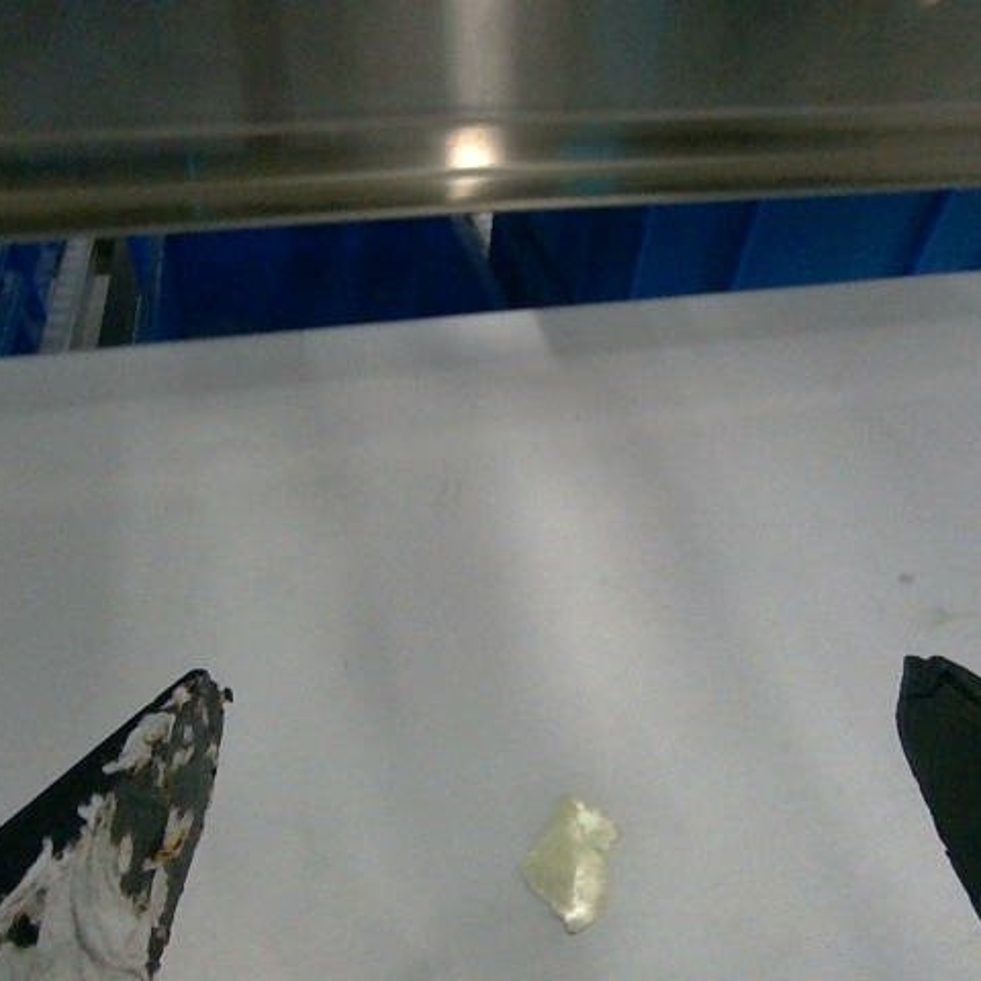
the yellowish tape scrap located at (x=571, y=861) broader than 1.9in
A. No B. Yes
A.

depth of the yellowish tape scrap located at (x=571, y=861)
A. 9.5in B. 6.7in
A.

